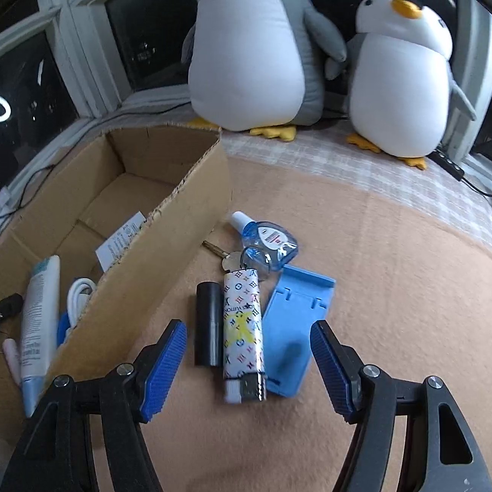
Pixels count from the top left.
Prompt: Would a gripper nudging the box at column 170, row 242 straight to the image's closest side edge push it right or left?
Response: left

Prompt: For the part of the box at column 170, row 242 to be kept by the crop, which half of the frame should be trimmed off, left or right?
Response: right

